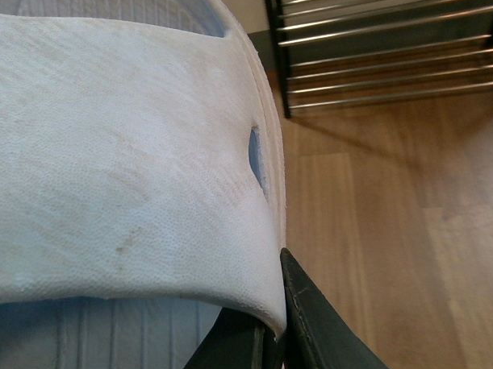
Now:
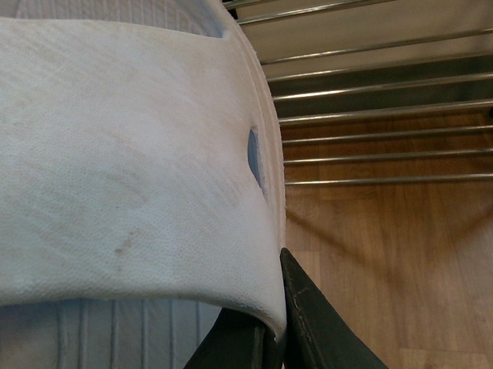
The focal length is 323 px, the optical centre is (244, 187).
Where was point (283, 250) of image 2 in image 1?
on the gripper
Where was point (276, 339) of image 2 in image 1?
on the gripper
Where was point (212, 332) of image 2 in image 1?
on the gripper
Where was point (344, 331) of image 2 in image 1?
on the gripper
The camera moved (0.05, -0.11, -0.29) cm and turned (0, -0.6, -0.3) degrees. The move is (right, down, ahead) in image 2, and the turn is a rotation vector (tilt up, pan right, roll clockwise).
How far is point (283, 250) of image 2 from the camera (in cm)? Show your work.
In image 1: it moves with the camera, so can't triangulate
Depth ≈ 8.8 cm
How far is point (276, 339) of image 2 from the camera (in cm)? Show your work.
In image 1: it moves with the camera, so can't triangulate
Depth ≈ 6.8 cm
